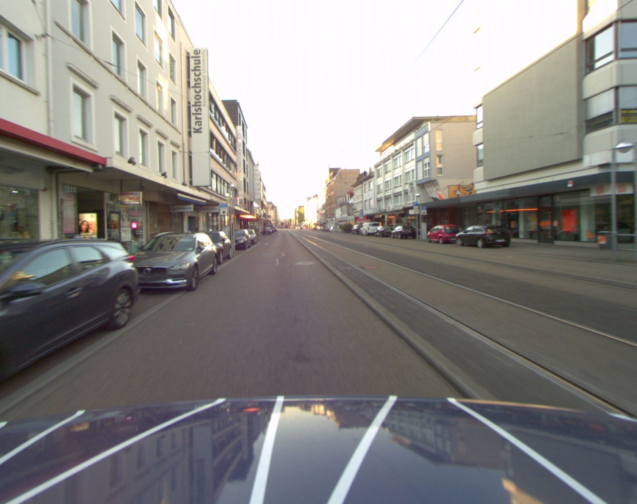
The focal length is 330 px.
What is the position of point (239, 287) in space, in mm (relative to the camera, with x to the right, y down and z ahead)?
(-2306, 995, 9316)

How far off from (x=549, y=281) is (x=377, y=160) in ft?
172

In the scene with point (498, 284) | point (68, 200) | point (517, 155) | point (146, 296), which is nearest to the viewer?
point (146, 296)

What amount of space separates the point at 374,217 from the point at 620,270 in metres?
49.5

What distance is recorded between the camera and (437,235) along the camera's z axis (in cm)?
2771

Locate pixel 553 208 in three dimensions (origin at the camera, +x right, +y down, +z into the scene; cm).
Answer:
(1437, -281, 2242)

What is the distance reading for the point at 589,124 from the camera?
19487 mm

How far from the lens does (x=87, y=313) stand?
406 cm

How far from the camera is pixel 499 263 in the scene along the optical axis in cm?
1440

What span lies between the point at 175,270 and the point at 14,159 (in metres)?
4.63

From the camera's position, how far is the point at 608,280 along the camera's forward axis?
33.6ft

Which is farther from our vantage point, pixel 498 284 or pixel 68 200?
pixel 68 200

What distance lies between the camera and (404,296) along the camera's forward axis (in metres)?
7.59

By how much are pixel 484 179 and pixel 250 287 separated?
25.8 meters

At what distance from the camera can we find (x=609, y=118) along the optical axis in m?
18.5

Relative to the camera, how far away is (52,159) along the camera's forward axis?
717 centimetres

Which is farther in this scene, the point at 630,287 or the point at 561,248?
the point at 561,248

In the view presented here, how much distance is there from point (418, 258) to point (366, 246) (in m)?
8.46

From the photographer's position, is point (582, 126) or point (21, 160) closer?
point (21, 160)

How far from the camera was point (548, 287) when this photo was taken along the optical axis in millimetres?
8548

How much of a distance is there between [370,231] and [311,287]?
41178mm

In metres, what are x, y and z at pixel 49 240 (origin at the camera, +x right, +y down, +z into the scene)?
(-7.81, -0.32, 8.74)

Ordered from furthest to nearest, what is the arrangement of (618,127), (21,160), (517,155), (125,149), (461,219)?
(461,219) → (517,155) → (618,127) → (125,149) → (21,160)
